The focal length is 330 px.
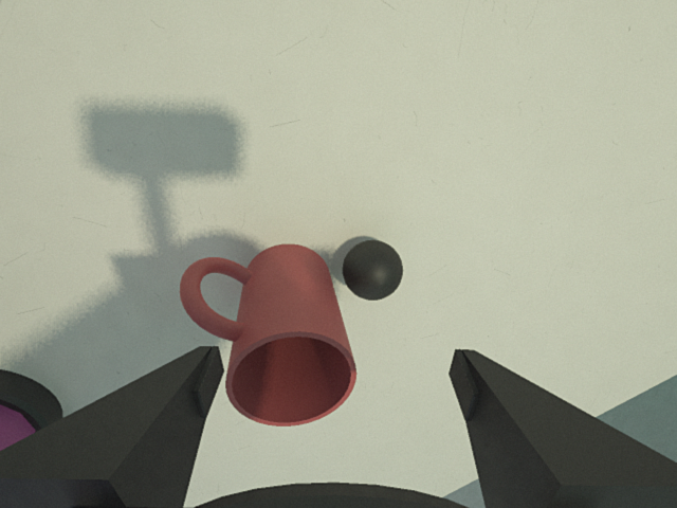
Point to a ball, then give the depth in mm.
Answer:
(372, 270), 209 mm

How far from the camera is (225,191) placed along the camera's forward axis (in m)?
0.211

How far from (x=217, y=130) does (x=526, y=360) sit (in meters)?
0.353

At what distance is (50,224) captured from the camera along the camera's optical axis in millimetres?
203

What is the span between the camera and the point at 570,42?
0.672 ft

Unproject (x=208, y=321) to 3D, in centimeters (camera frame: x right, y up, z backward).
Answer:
(-6.2, -3.2, -15.5)

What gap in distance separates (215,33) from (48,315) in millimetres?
220

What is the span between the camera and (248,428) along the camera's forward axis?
313 mm

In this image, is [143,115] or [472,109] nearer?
[143,115]

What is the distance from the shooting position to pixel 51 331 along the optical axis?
235 millimetres

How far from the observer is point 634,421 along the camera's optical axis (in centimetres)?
171.3

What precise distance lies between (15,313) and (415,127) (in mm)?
300

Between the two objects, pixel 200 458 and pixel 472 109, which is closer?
pixel 472 109

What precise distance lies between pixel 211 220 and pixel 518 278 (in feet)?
0.840

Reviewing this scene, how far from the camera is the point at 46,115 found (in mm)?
177

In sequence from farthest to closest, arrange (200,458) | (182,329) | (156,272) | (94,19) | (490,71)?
(200,458)
(182,329)
(156,272)
(490,71)
(94,19)

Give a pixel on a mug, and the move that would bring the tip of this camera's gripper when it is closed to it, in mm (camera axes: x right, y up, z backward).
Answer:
(272, 312), offset (-33, 6, -53)

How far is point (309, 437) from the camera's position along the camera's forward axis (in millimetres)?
334

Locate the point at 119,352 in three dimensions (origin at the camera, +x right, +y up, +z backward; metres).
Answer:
(-0.170, -0.077, -0.252)
